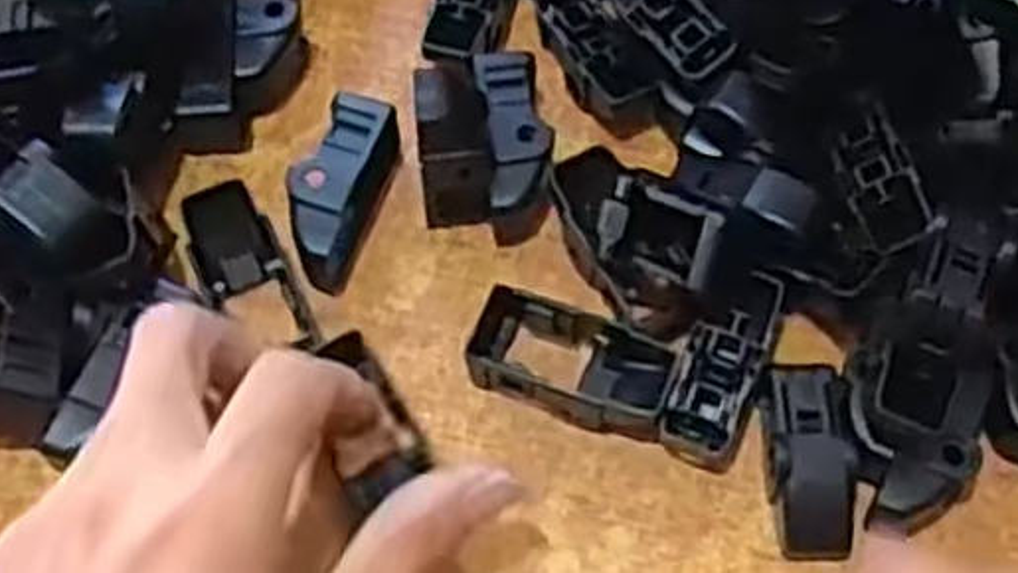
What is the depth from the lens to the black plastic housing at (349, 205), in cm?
35.8
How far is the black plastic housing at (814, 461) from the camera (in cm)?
31.8
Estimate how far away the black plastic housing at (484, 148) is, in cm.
36.1
